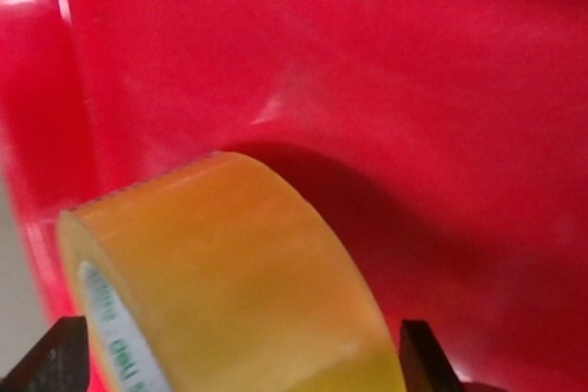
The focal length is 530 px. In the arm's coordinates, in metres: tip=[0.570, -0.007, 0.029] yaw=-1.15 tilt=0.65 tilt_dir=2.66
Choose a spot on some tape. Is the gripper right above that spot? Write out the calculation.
Tape: at (242, 288)
Going straight down, the gripper lands at: (297, 272)
Error right in the image ~ 0.014 m (measured in the arm's xy plane; from this camera angle, the point appears left of the landing spot)
Error up in the image ~ 0.043 m (measured in the arm's xy plane; from this camera angle, the point appears below the landing spot)
Image right, in the arm's axes = (cos(yaw), sin(yaw)) = (cos(-1.15), sin(-1.15)) = (0.408, -0.913)
Image up, in the arm's axes = (-sin(yaw), cos(yaw)) = (0.913, 0.408)
Move = error right * image right + error up * image up = 0.014 * (0.408, -0.913) + 0.043 * (0.913, 0.408) = (0.045, 0.005) m
Goal = tip + move = (0.570, -0.007) + (0.045, 0.005) = (0.615, -0.002) m
Length of the move = sqrt(0.045**2 + 0.005**2) = 0.045 m
Lined up (within 0.02 m)? 0.045 >= 0.02, so no
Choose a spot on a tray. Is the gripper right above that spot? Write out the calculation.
Tray: at (460, 15)
Going straight down, the gripper lands at: (297, 272)
Error right in the image ~ 0.043 m
Error up in the image ~ 0.098 m
Image right, in the arm's axes = (cos(yaw), sin(yaw)) = (cos(-1.15), sin(-1.15)) = (0.408, -0.913)
Image up, in the arm's axes = (-sin(yaw), cos(yaw)) = (0.913, 0.408)
Move = error right * image right + error up * image up = 0.043 * (0.408, -0.913) + 0.098 * (0.913, 0.408) = (0.107, 0.001) m
Goal = tip + move = (0.570, -0.007) + (0.107, 0.001) = (0.677, -0.006) m
Length of the move = sqrt(0.107**2 + 0.001**2) = 0.107 m
Lined up (within 0.02 m)? 0.107 >= 0.02, so no
